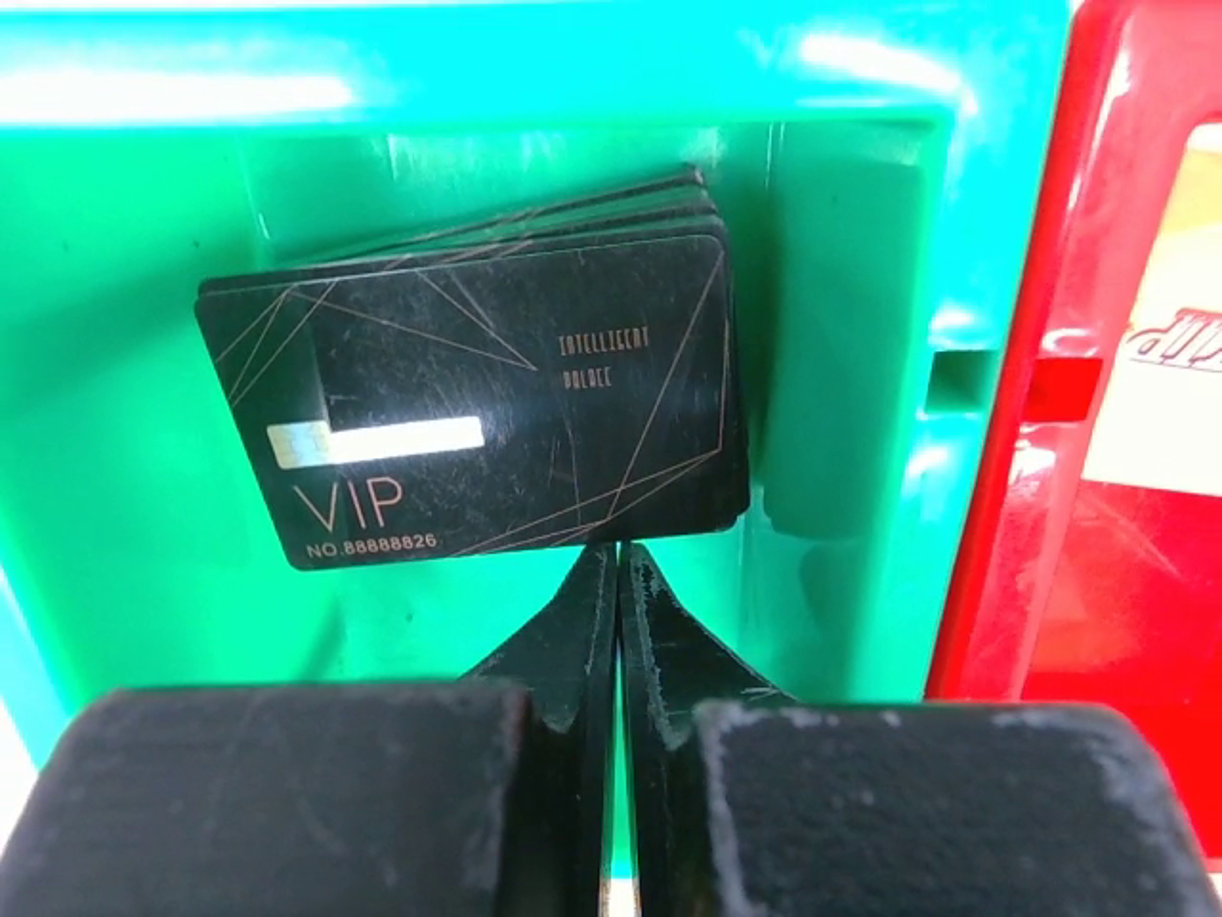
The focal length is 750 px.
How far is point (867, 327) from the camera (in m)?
0.085
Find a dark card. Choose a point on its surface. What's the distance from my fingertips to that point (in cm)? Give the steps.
Where the fingertips would meet: at (619, 560), depth ~ 14.9 cm
Dark card: at (531, 396), depth ~ 12.3 cm
Ahead = object depth - fingertip depth = 12.3 - 14.9 = -2.6 cm
Right of the fingertips ~ -1.4 cm
Down from the fingertips ~ -3.0 cm
Total distance = sqrt(ahead**2 + right**2 + down**2) = sqrt((-2.6)**2 + (-1.4)**2 + (-3.0)**2) = 4.2 cm
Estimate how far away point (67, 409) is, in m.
0.093
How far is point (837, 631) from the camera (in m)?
0.102
